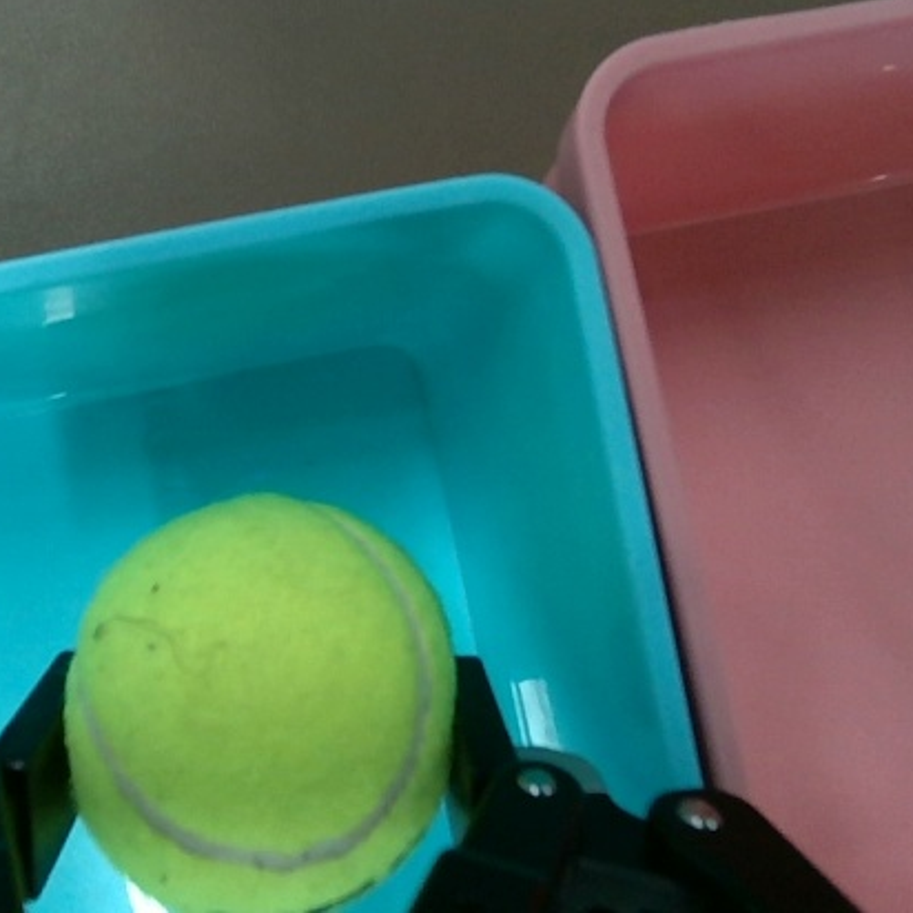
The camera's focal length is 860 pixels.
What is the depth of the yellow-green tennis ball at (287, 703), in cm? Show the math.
Real span ≈ 5.9 cm
Edges: (67, 703), (453, 703)
Span in the image = 453 − 67 = 386 px
Distance = focal length × real span / span in the image = 860 × 5.9 / 386 = 13.1 cm
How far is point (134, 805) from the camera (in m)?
0.122
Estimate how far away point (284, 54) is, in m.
0.227
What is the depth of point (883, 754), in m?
0.221
